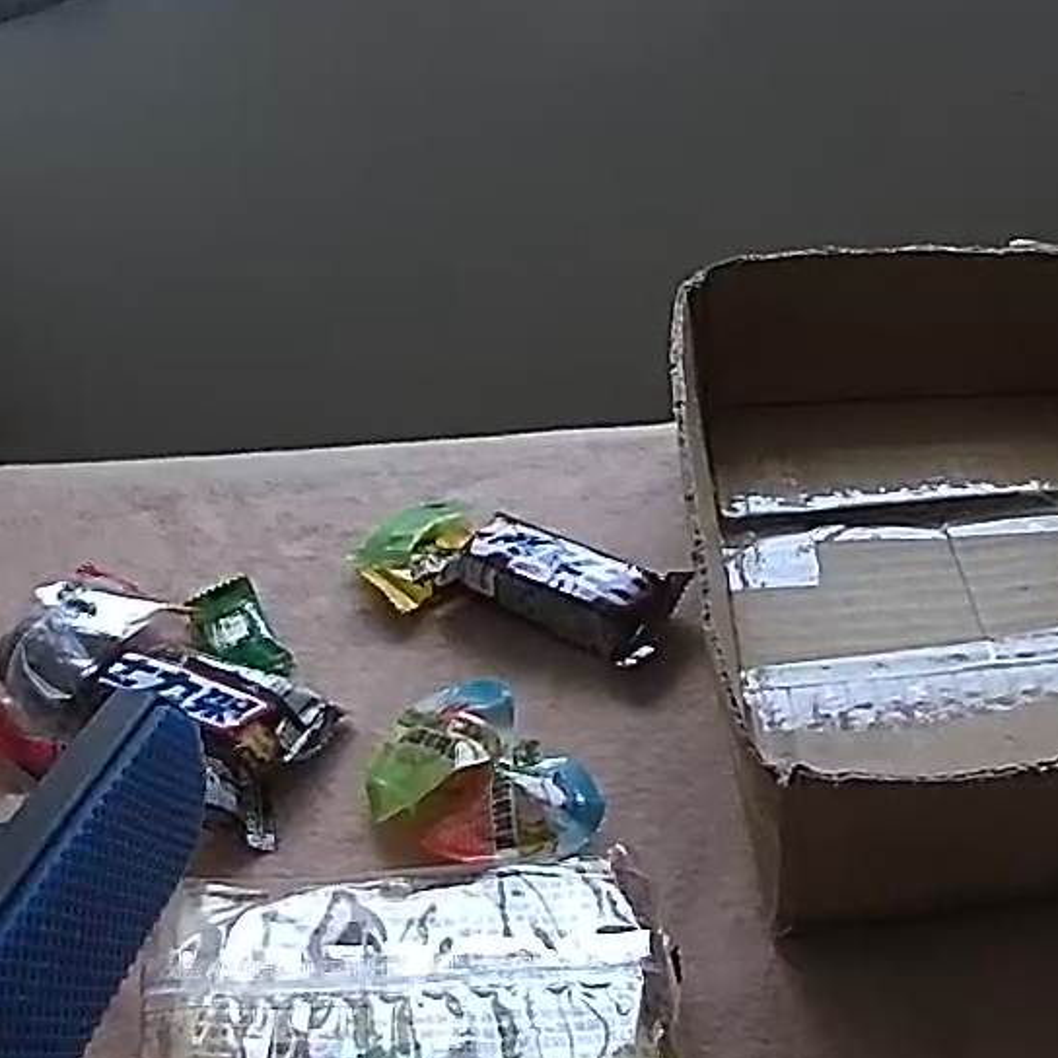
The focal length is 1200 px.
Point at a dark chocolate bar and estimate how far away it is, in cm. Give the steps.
Position in the image: (537, 576)
Edge pixels: (460, 555), (659, 623)
Size in pixels = √((659 − 460)² + (623 − 555)²) = 210 px
True size ≈ 6.6 cm
Distance from the camera = focal length × true size ÷ size in pixels = 1200 × 6.6 ÷ 210 = 37.7 cm
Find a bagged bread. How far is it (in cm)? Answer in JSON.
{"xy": [417, 1049], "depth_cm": 20.3}
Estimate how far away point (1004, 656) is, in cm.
34.8
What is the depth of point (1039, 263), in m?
0.459
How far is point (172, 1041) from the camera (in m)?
0.205
